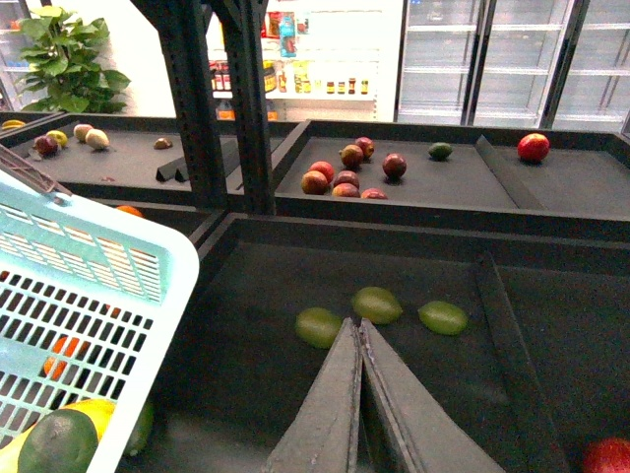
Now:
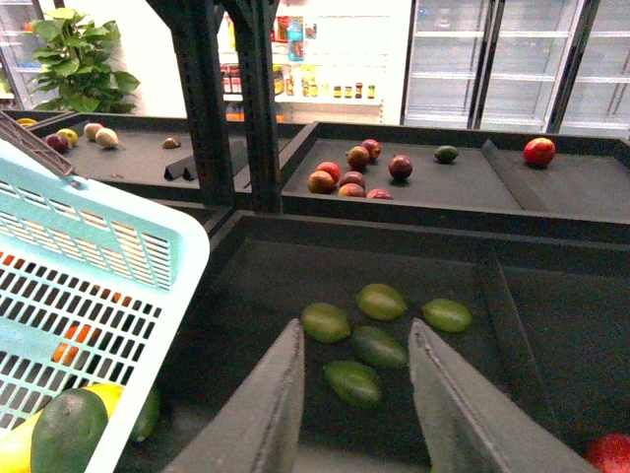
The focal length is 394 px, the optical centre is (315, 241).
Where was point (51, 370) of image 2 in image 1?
[39, 385]
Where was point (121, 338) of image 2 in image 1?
[111, 351]
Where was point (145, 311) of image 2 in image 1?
[135, 323]
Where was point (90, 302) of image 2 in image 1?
[77, 314]
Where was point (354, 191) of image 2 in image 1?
[348, 191]
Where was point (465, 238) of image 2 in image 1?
[460, 238]
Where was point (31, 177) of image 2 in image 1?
[11, 194]
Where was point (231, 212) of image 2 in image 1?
[224, 215]
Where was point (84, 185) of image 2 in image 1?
[67, 202]
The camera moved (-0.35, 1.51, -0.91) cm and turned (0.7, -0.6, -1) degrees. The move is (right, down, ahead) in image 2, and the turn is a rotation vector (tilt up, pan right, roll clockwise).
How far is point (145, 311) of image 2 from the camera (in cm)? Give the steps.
Match in image 1: (135, 323)
Lens distortion: small
Without the rotation = (135, 323) rotated by (-0.7, 0.6, 1) degrees = (138, 325)
Disparity in y = 325 − 311 = 14 px
Pixels from centre = 325 − 241 = 84 px
Depth = (focal length × move down − pixels from centre × move ahead) / disparity = (394 × 1.51 − 84 × (-0.91)) / 14 = (594.94 − (-76.44)) / 14 = 671.38 / 14 = 48.0 cm
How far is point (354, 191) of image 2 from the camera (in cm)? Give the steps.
Match in image 1: (348, 191)
Lens distortion: small
Without the rotation = (348, 191) rotated by (-0.7, 0.6, 1) degrees = (353, 196)
Disparity in y = 196 − 191 = 5 px, too small to triangulate
Depth by eye ≈ 102.9 cm
